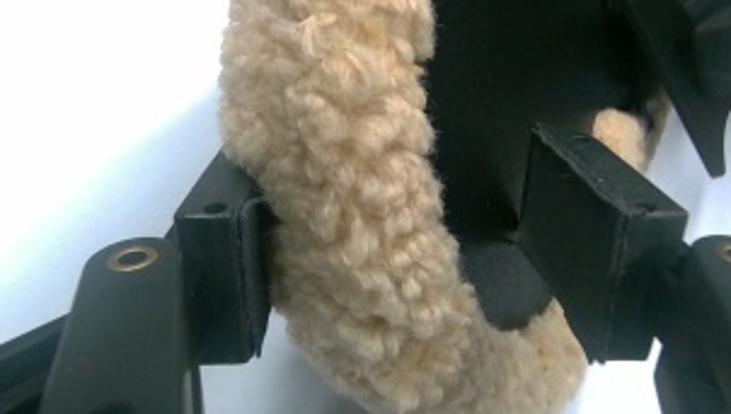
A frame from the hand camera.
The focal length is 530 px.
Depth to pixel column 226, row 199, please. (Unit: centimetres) 8.0 cm
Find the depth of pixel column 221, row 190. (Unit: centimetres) 8.3 cm
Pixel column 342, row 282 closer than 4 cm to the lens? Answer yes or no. No
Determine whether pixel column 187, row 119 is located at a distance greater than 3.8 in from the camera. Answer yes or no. Yes
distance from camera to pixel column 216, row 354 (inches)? 3.3 in
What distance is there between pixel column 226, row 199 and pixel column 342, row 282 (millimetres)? 22 mm
